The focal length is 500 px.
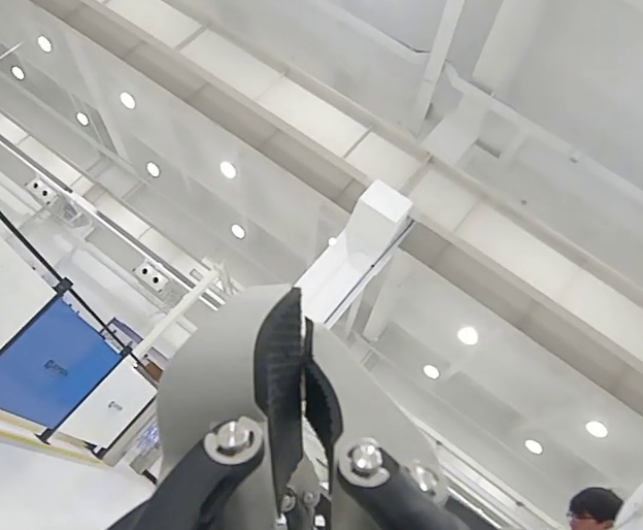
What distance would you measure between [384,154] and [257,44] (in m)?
2.076

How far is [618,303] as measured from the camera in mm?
4693

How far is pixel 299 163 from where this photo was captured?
5.813 m

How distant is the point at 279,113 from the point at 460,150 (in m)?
2.058

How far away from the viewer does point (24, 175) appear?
727.8 centimetres

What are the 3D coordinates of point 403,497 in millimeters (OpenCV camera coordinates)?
(15, 43, 86)

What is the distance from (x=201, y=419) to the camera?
0.107 metres

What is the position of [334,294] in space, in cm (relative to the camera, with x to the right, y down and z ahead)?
(12.0, 28.2, 469.9)

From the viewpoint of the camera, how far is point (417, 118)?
5181 mm

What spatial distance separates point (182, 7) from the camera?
20.006 feet

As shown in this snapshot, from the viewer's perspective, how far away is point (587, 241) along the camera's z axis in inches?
192.18

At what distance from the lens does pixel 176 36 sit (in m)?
5.930

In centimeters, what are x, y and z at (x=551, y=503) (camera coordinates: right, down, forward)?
(320.1, 327.3, 637.3)

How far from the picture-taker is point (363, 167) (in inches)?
210.06
